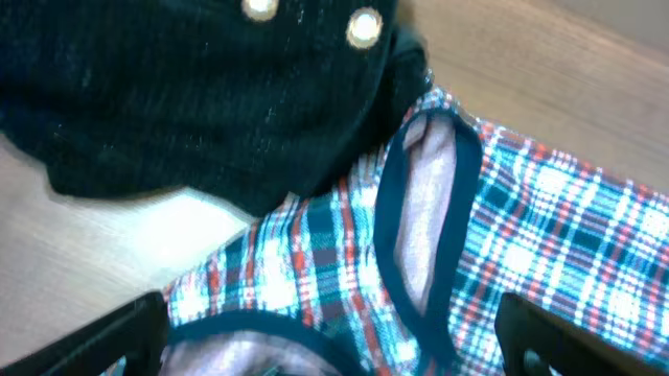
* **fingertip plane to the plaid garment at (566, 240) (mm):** 166
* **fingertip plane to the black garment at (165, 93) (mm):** 148
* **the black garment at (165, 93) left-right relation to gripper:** left
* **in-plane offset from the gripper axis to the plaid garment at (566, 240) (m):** right: 0.20, then down: 0.09
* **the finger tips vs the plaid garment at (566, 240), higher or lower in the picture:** lower
